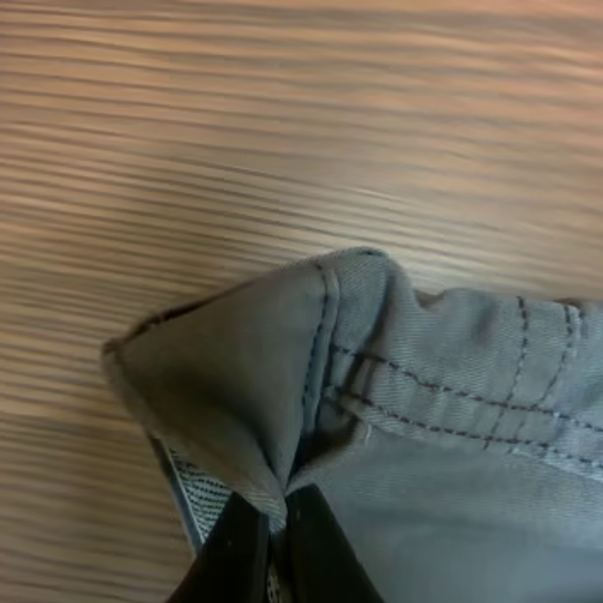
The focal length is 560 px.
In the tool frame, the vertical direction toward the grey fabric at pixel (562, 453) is down.
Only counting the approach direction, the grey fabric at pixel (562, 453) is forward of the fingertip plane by 5.2 cm.
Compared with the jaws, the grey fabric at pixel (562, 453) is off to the right.
